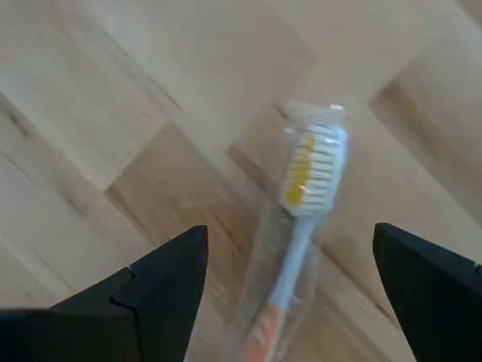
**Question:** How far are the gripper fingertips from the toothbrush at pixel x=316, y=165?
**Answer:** 0.025 m

